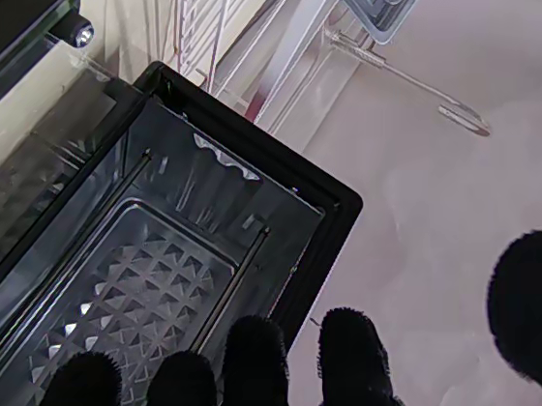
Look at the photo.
As far as I can tell, pixel (x=522, y=43) is thirty-five inches from the camera.
Pixel (x=354, y=111) is at a depth of thirty inches.
The picture puts pixel (x=402, y=142) at a depth of thirty inches.
Of the two, pixel (x=436, y=108) and pixel (x=26, y=160), the one nearest the camera is pixel (x=26, y=160).
